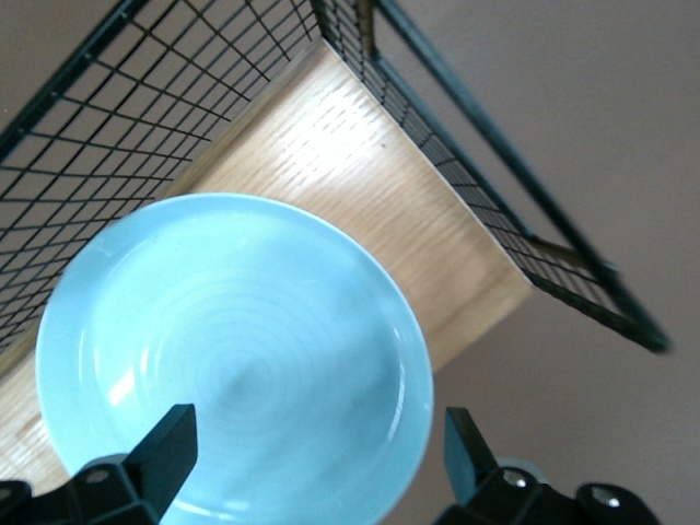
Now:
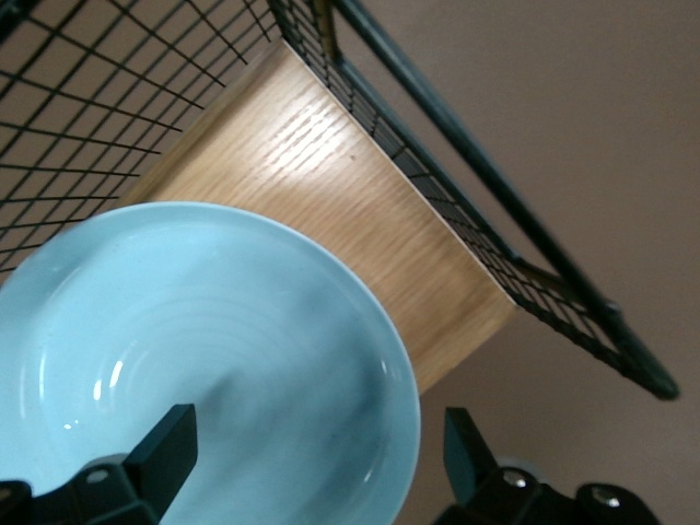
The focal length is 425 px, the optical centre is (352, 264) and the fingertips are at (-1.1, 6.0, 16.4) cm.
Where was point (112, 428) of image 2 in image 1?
[157, 401]
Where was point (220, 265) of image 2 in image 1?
[247, 250]
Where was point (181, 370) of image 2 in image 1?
[216, 346]
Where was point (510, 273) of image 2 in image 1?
[526, 252]
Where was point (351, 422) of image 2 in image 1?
[368, 396]
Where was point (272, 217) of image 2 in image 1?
[301, 204]
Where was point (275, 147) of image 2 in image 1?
[313, 135]
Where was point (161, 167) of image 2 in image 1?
[209, 155]
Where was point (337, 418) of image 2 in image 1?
[354, 394]
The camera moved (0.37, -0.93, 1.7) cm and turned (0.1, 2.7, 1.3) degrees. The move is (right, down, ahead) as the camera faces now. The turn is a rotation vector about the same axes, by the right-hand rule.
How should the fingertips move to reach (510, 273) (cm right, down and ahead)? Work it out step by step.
Match in image 1: (526, 252)
Lens distortion: small
With the camera's turn undone = (526, 252) rotated by (-0.1, -2.7, -1.3) degrees = (503, 249)
Parallax in y = 249 - 273 = -24 px
Pixels from centre = 249 - 264 = -15 px
Depth = (focal length * move down - pixels from centre * move ahead) / parallax = (425 * (-0.93) - (-15) * 1.7) / (-24) = (-395.25 - (-25.5)) / (-24) = -369.75 / (-24) = 15.4 cm
Right of the camera = (x - centre x) * depth / focal length = (510 - 352) * 15.4 / 425 = 5.7 cm
Down from the camera = (y - centre y) * depth / focal length = (273 - 264) * 15.4 / 425 = 0.3 cm
Offset = (right, down, depth) - fingertips = (5.7, 0.3, 15.4) - (-1.1, 6.0, 16.4) = (6.8, -5.7, -1.0) cm
Between the fingers? no
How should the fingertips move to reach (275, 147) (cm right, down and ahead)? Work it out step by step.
Match in image 1: (313, 135)
Lens distortion: small
With the camera's turn undone = (313, 135) rotated by (-0.1, -2.7, -1.3) degrees = (290, 136)
Parallax in x = 290 - 275 = 15 px
Pixels from centre = 290 - 352 = -62 px
Depth = (focal length * move right - pixels from centre * move ahead) / parallax = (425 * 0.37 - (-62) * 1.7) / 15 = (157.25 - (-105.4)) / 15 = 262.65 / 15 = 17.5 cm
Right of the camera = (x - centre x) * depth / focal length = (275 - 352) * 17.5 / 425 = -3.2 cm
Down from the camera = (y - centre y) * depth / focal length = (147 - 264) * 17.5 / 425 = -4.8 cm
Offset = (right, down, depth) - fingertips = (-3.2, -4.8, 17.5) - (-1.1, 6.0, 16.4) = (-2.1, -10.8, 1.1) cm
Between the fingers? no
